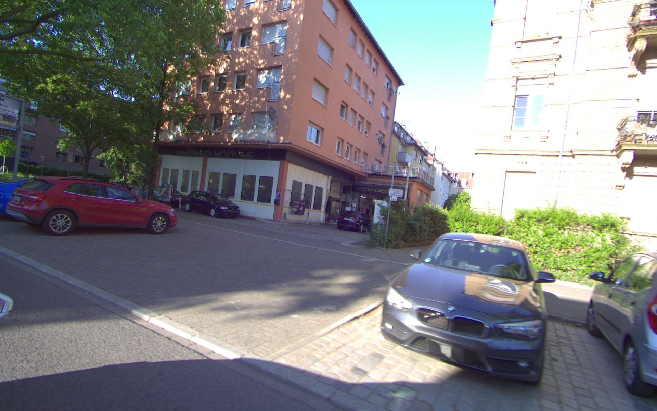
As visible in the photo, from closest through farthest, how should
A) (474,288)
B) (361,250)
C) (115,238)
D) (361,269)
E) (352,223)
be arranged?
(474,288), (361,269), (115,238), (361,250), (352,223)

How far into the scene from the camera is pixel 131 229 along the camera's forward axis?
37.6ft

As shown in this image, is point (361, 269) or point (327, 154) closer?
point (361, 269)

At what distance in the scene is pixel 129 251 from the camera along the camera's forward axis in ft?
26.6

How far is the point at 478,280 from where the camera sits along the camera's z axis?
4.02 m

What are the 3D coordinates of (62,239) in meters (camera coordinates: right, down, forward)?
(-6.88, 0.61, 8.67)

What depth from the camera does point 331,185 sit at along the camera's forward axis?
31.4m

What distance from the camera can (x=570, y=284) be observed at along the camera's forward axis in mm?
10572

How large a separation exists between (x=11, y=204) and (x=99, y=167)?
83598mm

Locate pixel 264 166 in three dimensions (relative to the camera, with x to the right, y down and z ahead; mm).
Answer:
(-4237, -2977, 21871)

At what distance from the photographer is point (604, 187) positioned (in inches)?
504

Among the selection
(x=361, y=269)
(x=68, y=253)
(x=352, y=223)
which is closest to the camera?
(x=68, y=253)

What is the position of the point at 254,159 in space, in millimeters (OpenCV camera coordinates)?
(-4963, -3476, 22263)

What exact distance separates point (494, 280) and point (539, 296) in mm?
493

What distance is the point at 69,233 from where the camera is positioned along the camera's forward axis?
9349 mm

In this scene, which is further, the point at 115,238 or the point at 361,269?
the point at 115,238

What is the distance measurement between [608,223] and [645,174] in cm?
424

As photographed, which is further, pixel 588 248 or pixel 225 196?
pixel 225 196

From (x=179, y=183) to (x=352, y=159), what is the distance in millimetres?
14241

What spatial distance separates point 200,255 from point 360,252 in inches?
233

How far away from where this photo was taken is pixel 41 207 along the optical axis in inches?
335

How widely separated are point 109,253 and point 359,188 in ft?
79.1

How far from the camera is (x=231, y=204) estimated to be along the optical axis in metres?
21.2
